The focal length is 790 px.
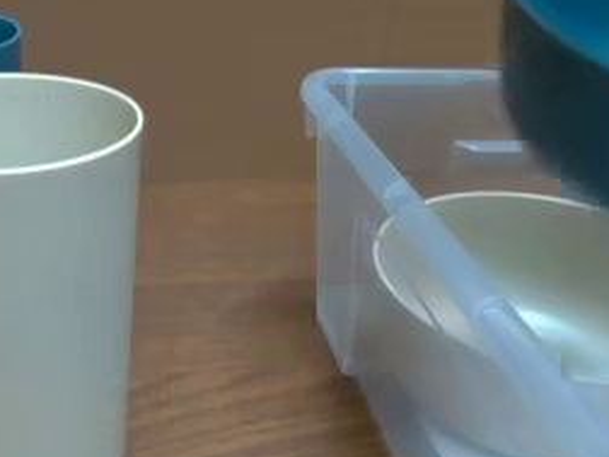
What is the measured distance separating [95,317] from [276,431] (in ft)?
0.498

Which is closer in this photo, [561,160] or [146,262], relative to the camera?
[561,160]

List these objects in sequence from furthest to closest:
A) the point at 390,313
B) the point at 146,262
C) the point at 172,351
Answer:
the point at 146,262, the point at 172,351, the point at 390,313

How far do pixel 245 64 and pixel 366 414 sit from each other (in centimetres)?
30.5

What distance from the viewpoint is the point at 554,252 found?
1.439 feet

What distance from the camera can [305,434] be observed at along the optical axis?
0.367m

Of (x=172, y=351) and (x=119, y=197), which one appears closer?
(x=119, y=197)

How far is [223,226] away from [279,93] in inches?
4.71

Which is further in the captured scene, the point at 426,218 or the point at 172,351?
the point at 172,351

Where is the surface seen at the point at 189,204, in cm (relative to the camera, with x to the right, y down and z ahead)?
(-8.6, -1.7, 57.9)

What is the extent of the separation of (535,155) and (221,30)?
1.069 ft

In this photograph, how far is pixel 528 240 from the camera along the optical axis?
440 millimetres

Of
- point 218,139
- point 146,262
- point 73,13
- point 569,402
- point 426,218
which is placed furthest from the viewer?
point 218,139

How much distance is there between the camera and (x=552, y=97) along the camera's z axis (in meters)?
0.286

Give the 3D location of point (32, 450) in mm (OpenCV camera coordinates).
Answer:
(-90, 74, 251)

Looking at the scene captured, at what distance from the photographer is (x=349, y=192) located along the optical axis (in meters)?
0.359

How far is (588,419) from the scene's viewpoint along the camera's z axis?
185 mm

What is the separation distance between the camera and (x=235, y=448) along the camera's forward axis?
35.4 cm

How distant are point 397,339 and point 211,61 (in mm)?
314

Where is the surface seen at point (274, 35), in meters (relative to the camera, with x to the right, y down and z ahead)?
(-0.023, -0.141, 0.585)

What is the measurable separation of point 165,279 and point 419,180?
16.5 centimetres

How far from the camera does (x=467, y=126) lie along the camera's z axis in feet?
1.456

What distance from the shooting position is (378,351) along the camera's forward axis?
14.48 inches
